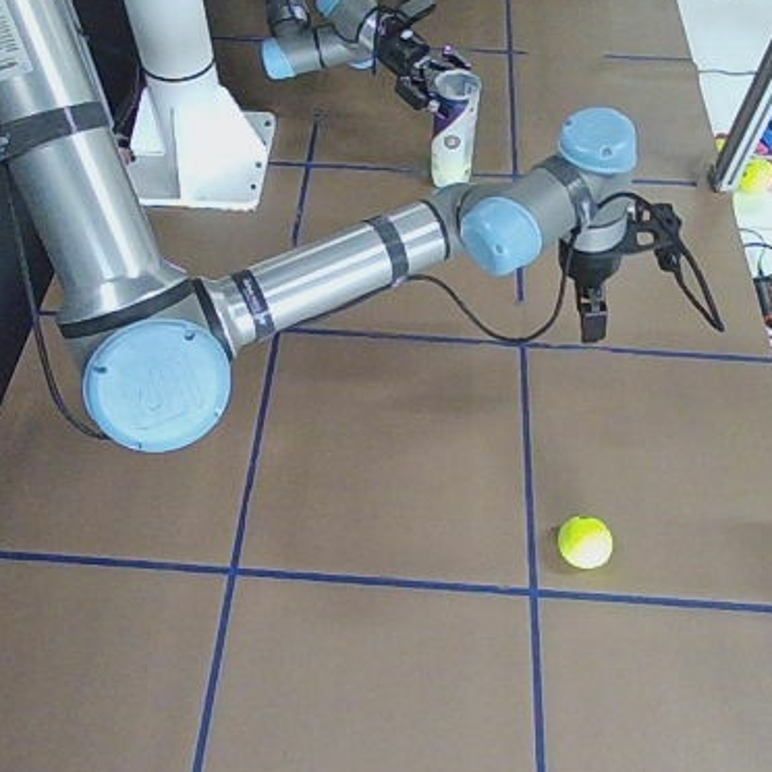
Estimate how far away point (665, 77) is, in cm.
164.0
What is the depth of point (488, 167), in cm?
147.8
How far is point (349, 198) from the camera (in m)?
1.431
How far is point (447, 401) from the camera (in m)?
1.176
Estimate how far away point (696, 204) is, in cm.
141.8
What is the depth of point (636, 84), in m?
1.632
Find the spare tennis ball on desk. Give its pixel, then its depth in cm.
(758, 177), 155.0 cm
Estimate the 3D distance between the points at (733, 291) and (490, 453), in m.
0.536
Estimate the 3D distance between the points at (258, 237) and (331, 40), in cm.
39.3
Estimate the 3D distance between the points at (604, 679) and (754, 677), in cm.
18.4
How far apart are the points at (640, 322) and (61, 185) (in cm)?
95.7
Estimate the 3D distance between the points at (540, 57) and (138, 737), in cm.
150.8
